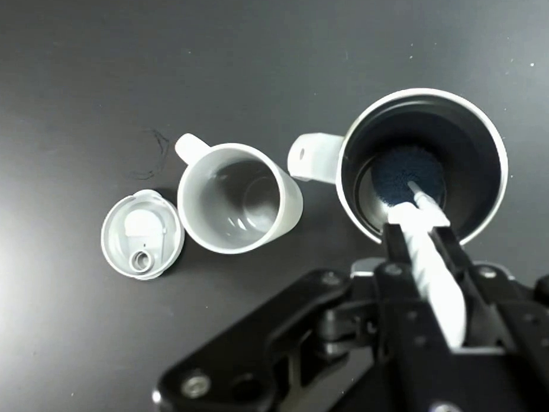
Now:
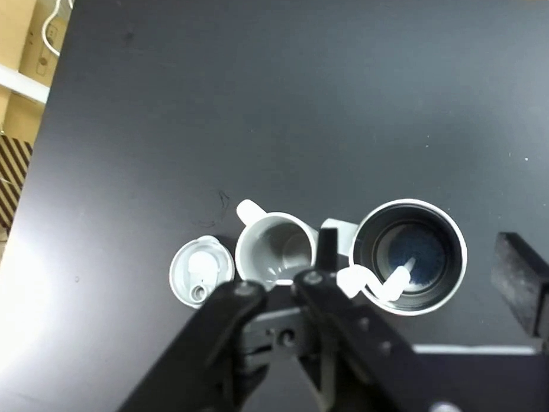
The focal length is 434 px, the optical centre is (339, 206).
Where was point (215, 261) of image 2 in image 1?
[159, 220]
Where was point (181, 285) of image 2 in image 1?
[118, 252]
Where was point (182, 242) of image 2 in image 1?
[114, 200]
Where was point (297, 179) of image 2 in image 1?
[252, 110]
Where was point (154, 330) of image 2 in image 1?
[91, 311]
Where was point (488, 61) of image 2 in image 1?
out of view
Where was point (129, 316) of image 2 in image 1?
[58, 297]
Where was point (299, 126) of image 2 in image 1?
[249, 42]
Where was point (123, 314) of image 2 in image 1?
[50, 295]
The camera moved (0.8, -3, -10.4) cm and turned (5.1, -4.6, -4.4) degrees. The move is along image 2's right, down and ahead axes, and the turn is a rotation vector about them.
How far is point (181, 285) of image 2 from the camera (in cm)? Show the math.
Match in image 1: (118, 252)
Lens distortion: small
With the camera's turn undone = (118, 252) rotated by (-5.1, 4.6, 4.4) degrees = (154, 274)
Shift in x = 154 − 181 = -27 px
Pixels from centre = 154 − 339 = -185 px
Depth = (focal length × move right − pixels from centre × move ahead) / shift = (434 × 0.8 − (-185) × (-10.4)) / (-27) = (347.2 − 1924) / (-27) = -1576.8 / (-27) = 58.4 cm
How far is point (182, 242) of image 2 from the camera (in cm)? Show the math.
Match in image 1: (114, 200)
Lens distortion: small
With the camera's turn undone = (114, 200) rotated by (-5.1, 4.6, 4.4) degrees = (156, 223)
Shift in x = 156 − 182 = -26 px
Pixels from centre = 156 − 339 = -183 px
Depth = (focal length × move right − pixels from centre × move ahead) / shift = (434 × 0.8 − (-183) × (-10.4)) / (-26) = (347.2 − 1903.2) / (-26) = -1556 / (-26) = 59.8 cm
